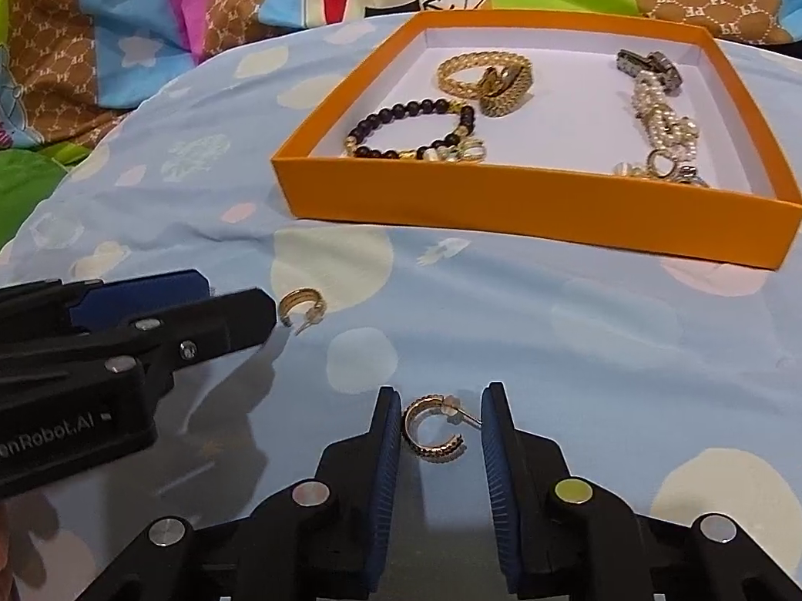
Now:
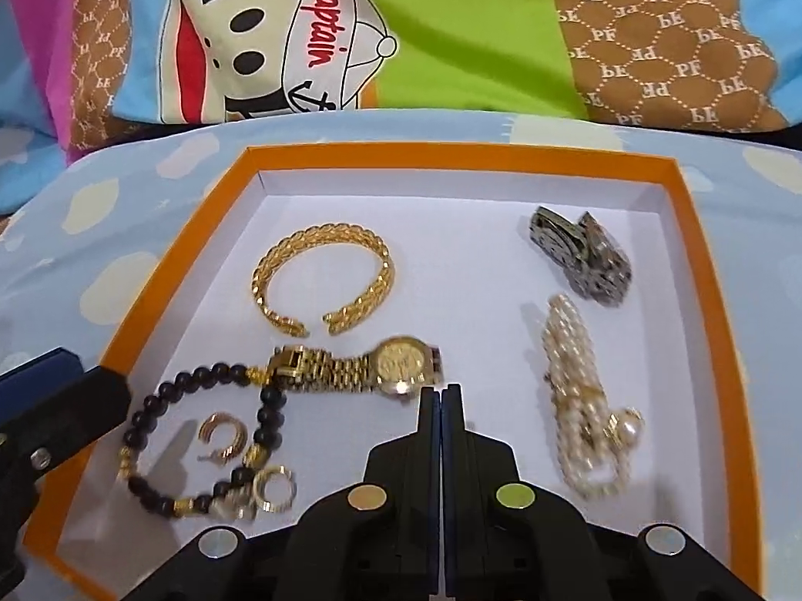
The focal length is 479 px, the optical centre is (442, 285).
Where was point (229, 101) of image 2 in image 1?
[369, 10]
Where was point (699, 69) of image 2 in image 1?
[725, 0]
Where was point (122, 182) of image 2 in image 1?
[291, 48]
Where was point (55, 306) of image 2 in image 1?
[244, 109]
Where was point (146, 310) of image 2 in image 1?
[365, 73]
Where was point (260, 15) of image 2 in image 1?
out of view
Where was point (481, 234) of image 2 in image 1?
[585, 63]
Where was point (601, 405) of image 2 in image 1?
[672, 115]
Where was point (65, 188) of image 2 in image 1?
[224, 61]
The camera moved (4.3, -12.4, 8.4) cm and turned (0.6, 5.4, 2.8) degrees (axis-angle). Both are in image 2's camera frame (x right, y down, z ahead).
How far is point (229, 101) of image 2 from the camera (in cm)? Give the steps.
In image 1: (369, 10)
Lens distortion: too large to triangulate
Depth by eye ≈ 33.7 cm
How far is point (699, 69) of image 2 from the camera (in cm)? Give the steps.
In image 1: (725, 0)
Lens distortion: too large to triangulate
Depth by eye ≈ 26.0 cm
